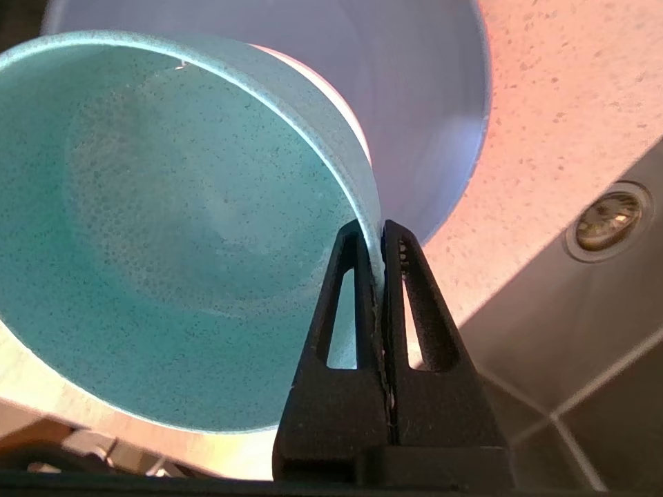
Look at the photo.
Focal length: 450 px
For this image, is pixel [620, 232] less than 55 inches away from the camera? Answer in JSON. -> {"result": true}
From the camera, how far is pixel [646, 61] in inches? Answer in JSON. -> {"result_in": 10.5}
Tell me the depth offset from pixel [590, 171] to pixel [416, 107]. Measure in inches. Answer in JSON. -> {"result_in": -2.1}
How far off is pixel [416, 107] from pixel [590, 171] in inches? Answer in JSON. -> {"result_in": 5.4}
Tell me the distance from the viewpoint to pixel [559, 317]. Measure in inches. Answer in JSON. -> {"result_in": 26.2}
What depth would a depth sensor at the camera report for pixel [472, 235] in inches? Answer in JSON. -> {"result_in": 11.9}
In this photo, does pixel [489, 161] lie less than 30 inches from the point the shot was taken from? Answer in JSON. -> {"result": true}
